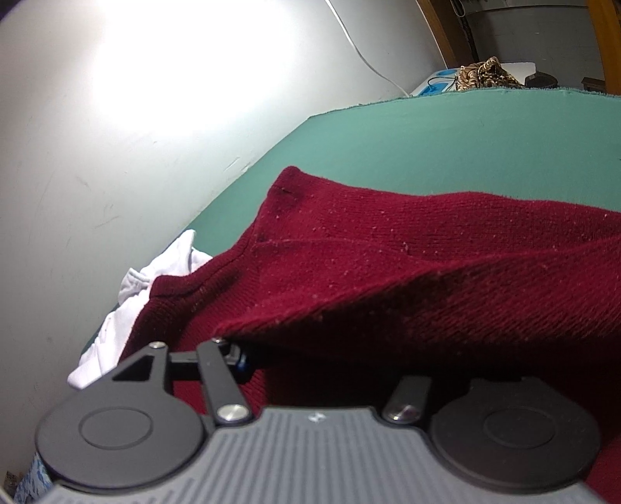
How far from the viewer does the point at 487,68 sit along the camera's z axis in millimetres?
504

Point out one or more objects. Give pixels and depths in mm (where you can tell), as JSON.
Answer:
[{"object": "dark red knit sweater", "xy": [388, 264]}, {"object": "green table cover", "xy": [466, 147], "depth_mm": 252}, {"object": "brown patterned cloth", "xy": [484, 74], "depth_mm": 514}, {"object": "pale wall", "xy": [78, 155]}, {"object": "white garment", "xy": [128, 294], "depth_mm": 316}]

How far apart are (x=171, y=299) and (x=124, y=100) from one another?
1.496ft

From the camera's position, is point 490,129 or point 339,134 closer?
point 490,129

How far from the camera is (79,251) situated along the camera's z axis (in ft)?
1.349

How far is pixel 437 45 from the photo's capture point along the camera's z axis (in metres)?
1.002

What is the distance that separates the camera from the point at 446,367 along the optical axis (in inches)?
3.21

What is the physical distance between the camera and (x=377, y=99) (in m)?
0.806

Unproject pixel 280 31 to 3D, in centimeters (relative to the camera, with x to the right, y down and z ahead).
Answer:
(-10.0, -57.1, 56.3)

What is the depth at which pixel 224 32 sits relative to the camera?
484mm

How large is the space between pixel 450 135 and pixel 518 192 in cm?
14.1

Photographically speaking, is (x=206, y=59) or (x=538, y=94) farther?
(x=206, y=59)

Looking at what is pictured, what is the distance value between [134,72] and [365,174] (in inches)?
20.04

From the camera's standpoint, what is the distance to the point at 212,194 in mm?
571

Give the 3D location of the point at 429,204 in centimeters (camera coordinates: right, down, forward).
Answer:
(7.4, -3.6, 18.3)

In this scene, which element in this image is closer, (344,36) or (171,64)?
(171,64)

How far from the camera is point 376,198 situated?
0.223 metres

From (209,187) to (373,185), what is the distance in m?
0.407
